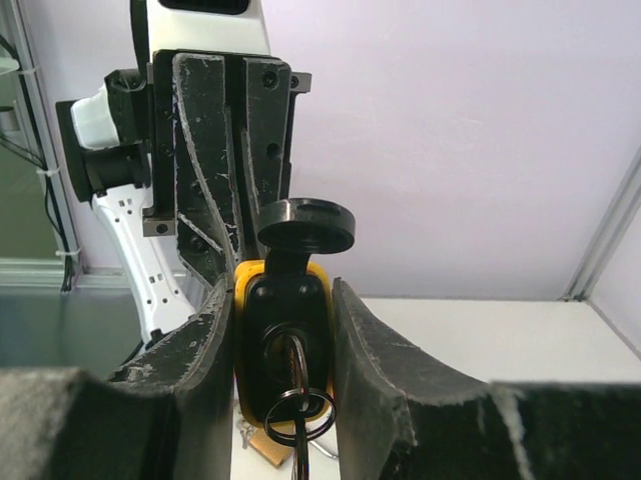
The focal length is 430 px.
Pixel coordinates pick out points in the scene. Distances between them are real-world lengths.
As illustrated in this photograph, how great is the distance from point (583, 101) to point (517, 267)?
1.100ft

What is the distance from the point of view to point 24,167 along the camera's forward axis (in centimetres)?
66.4

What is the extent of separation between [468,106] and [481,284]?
1.262 feet

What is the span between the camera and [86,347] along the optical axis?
64.5 cm

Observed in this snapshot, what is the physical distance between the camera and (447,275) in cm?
90.0

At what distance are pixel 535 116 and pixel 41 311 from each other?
0.89m

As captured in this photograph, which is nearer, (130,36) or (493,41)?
(130,36)

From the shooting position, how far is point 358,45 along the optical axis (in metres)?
0.65

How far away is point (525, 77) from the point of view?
0.69 m

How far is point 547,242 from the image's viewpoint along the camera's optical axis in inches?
34.54

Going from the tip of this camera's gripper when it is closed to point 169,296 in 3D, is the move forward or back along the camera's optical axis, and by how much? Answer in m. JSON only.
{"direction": "forward", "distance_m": 0.354}

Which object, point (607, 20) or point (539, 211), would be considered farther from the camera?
point (539, 211)

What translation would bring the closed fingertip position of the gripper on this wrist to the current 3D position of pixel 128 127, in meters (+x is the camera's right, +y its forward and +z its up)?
(-0.129, 0.158, 0.099)

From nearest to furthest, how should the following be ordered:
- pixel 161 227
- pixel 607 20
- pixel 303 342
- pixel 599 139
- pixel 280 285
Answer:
pixel 303 342
pixel 280 285
pixel 161 227
pixel 607 20
pixel 599 139

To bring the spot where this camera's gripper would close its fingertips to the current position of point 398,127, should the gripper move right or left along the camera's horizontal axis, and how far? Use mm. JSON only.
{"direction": "right", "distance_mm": 138}

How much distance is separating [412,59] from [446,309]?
0.45 meters

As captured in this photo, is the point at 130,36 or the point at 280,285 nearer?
the point at 280,285

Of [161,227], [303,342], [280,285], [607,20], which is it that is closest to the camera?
[303,342]

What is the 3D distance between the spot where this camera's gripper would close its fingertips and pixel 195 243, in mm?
81

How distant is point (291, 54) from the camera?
644 mm

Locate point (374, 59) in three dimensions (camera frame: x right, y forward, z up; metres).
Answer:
(0.080, 0.660, 0.274)

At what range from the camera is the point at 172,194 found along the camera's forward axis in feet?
0.72

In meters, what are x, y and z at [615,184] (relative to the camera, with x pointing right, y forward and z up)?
(0.537, 0.817, 0.102)

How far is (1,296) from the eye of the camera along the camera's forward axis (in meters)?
0.72

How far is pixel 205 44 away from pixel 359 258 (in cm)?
69.0

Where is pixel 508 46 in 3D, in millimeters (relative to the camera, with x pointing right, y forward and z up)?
(283, 667, 293)

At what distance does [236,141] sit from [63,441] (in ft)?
0.56
